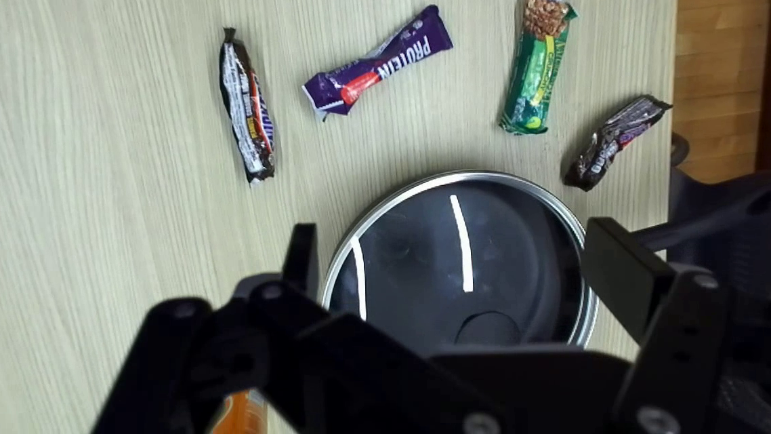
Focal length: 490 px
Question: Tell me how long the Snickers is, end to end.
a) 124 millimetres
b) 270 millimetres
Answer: a) 124 millimetres

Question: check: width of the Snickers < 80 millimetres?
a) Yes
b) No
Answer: a) Yes

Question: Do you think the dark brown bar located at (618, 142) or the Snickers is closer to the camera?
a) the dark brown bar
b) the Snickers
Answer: b) the Snickers

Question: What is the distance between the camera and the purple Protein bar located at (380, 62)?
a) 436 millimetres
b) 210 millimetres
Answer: a) 436 millimetres

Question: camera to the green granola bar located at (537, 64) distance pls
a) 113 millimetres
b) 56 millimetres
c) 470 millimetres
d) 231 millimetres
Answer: c) 470 millimetres

